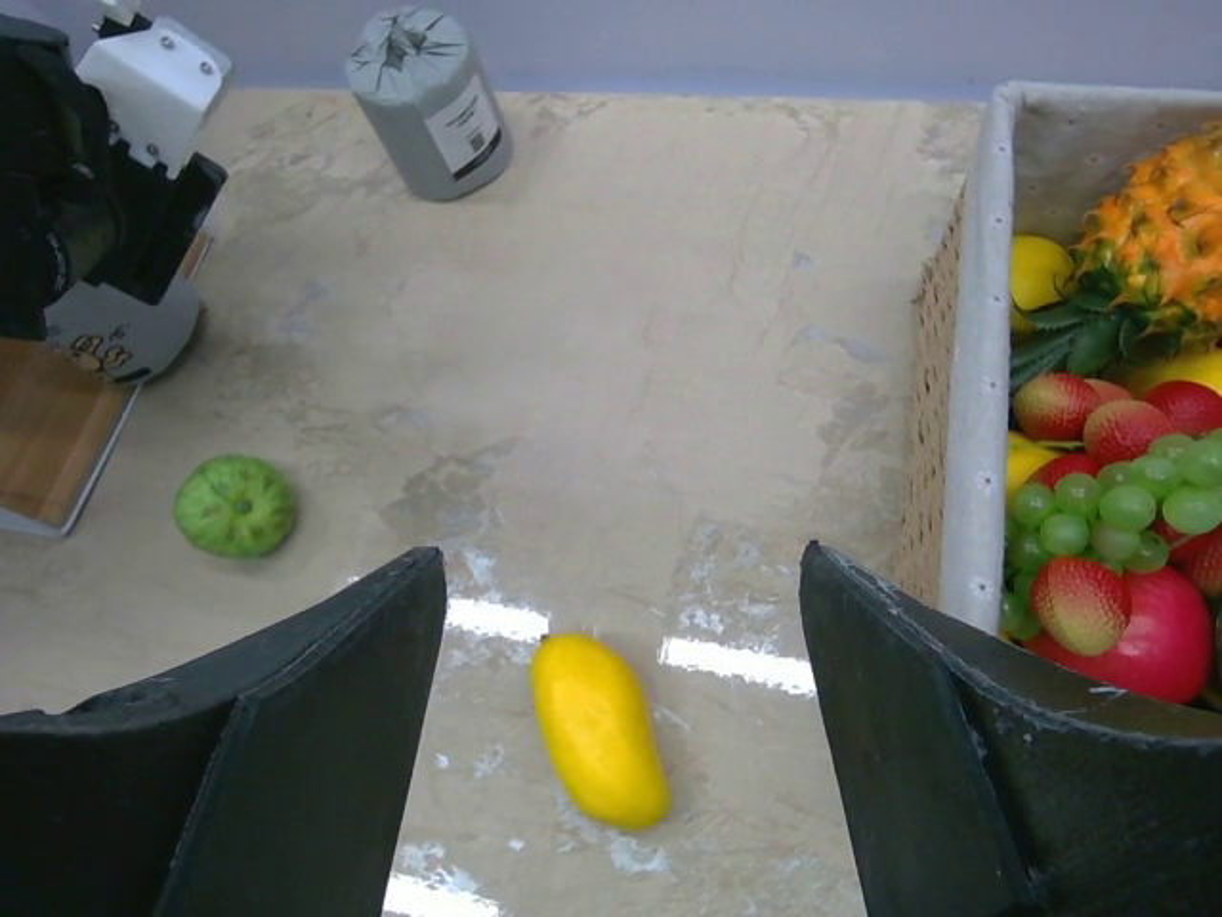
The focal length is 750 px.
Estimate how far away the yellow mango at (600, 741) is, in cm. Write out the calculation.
Real size: about 11.1 cm
Endpoints: (574, 636), (622, 828)
Size in the image = sqrt((622 - 574)^2 + (828 - 636)^2) = 198 px
Distance = focal length * real size / size in the image = 750 * 11.1 / 198 = 42.0 cm
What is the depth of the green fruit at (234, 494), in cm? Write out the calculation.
Real size: about 7.0 cm
Endpoints: (234, 455), (234, 556)
Size in the image = 556 - 455 = 101 px
Distance = focal length * real size / size in the image = 750 * 7.0 / 101 = 52.0 cm
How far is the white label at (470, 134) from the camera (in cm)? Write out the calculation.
Real size: about 5.4 cm
Endpoints: (452, 101), (483, 158)
Size in the image = sqrt((483 - 452)^2 + (158 - 101)^2) = 65 px
Distance = focal length * real size / size in the image = 750 * 5.4 / 65 = 62.3 cm
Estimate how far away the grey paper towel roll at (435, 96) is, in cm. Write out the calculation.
Real size: about 10.1 cm
Endpoints: (374, 131), (483, 71)
Size in the image = sqrt((483 - 374)^2 + (131 - 71)^2) = 124 px
Distance = focal length * real size / size in the image = 750 * 10.1 / 124 = 61.1 cm
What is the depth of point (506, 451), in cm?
56.3
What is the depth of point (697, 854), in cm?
43.8
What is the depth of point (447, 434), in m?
0.576
